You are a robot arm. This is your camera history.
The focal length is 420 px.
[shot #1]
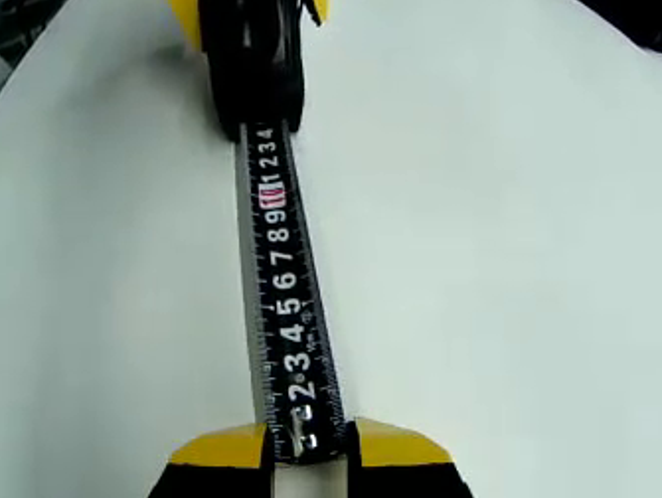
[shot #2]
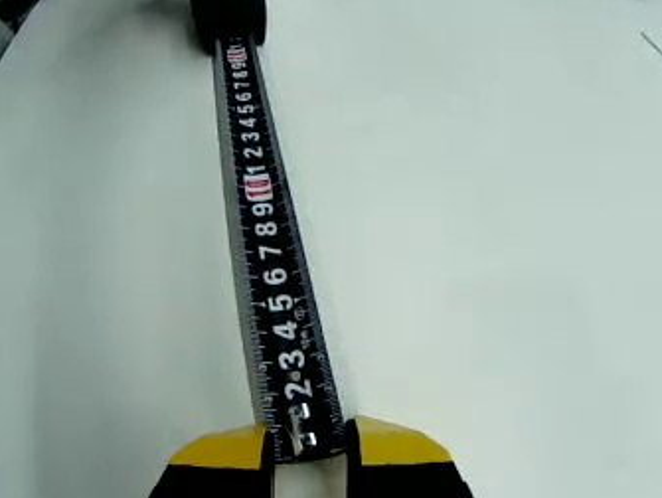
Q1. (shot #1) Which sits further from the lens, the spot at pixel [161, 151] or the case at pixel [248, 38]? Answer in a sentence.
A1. It's the spot at pixel [161, 151].

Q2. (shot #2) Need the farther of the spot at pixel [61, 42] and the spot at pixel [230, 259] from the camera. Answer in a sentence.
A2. The spot at pixel [61, 42] is the farther one.

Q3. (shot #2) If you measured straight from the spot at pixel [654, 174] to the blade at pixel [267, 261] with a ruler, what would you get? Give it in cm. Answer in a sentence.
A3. That's roughly 21.6 centimeters.

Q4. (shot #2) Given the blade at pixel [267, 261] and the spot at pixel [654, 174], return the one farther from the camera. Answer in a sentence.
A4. That would be the spot at pixel [654, 174].

